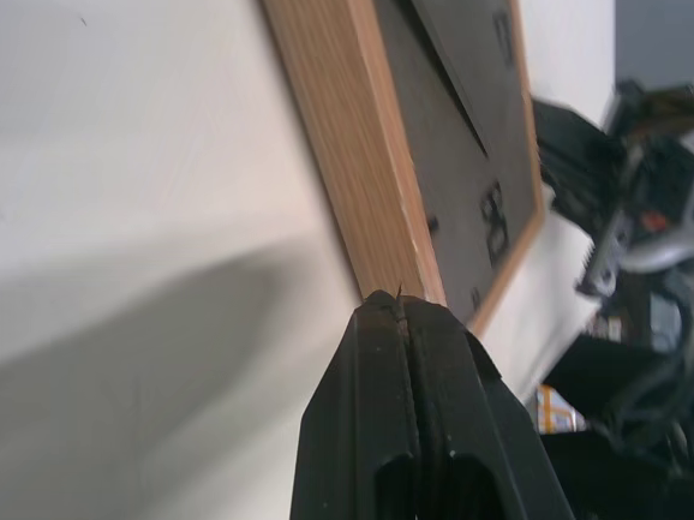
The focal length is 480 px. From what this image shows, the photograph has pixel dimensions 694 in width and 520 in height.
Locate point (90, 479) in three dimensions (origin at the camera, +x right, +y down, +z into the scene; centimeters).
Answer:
(-4.6, 4.0, 8.4)

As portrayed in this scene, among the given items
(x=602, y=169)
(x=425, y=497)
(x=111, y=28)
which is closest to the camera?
(x=425, y=497)

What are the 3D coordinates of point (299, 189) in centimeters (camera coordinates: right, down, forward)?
(-1.2, -1.8, 12.3)

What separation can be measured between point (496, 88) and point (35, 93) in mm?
141

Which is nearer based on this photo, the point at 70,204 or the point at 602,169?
the point at 70,204

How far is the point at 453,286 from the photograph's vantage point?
14.2cm

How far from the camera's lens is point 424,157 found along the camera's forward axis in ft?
0.405

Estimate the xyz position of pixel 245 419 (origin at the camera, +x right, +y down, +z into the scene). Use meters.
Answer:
(-0.024, 0.038, 0.111)

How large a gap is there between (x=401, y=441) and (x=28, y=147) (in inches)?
2.77

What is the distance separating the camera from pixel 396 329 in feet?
0.257

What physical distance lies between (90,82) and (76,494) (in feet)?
0.234

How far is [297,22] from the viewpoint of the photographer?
0.104 m

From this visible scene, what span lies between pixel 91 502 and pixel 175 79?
0.081 metres

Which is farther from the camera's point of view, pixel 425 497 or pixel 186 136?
pixel 186 136

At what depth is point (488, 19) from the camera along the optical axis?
0.522 ft

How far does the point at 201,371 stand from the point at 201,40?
6.9cm

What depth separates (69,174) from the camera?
7.9cm

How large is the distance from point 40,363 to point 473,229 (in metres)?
0.123

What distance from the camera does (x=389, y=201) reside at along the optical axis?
0.381 ft

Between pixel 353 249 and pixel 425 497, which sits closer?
pixel 425 497

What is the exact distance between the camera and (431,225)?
12.9cm

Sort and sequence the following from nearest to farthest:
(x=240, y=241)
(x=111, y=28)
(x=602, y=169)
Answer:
(x=111, y=28)
(x=240, y=241)
(x=602, y=169)

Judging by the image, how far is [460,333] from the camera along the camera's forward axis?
3.00 inches
